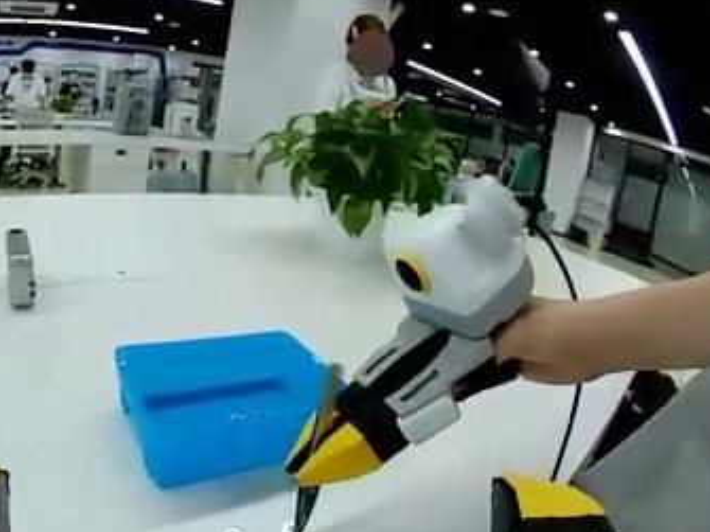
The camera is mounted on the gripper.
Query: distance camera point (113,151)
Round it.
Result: 241 cm
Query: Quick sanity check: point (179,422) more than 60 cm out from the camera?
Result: no
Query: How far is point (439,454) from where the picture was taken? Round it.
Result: 37 cm
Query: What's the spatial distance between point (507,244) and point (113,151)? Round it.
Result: 277 cm
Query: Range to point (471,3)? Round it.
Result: 348 cm
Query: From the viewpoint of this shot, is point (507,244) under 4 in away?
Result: no
